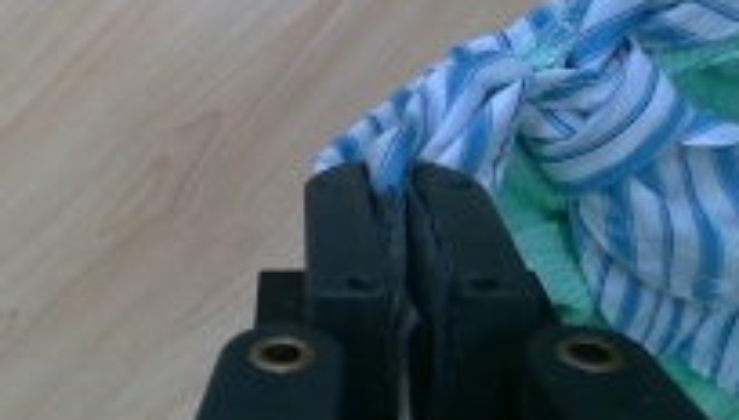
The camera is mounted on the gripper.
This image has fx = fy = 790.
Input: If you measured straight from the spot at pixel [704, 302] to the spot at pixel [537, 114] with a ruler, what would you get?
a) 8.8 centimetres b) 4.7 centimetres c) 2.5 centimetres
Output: b
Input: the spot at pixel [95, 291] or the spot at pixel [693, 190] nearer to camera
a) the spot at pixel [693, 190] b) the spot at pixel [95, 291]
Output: a
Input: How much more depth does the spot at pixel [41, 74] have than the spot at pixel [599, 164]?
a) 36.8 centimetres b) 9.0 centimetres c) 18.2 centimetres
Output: c
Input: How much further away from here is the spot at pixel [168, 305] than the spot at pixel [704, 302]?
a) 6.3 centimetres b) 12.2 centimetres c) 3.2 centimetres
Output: b
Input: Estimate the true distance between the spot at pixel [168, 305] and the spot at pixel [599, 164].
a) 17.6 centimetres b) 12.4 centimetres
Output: a
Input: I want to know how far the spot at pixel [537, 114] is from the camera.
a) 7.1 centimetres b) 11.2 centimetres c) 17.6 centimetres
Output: b
